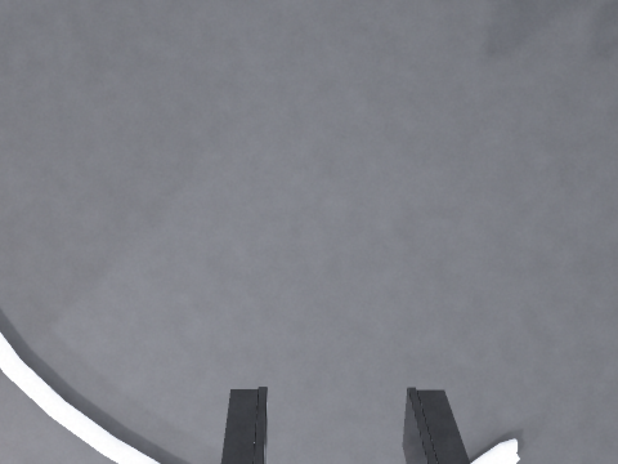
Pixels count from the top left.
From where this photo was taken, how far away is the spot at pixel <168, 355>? Depth: 10.2 inches.
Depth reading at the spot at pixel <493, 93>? It's about 10.5 inches away.
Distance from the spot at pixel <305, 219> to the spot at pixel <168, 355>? Straight line: 2.8 inches.
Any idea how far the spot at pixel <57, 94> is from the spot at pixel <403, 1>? It comes to 5.1 inches.
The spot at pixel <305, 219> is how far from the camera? About 10.3 inches.
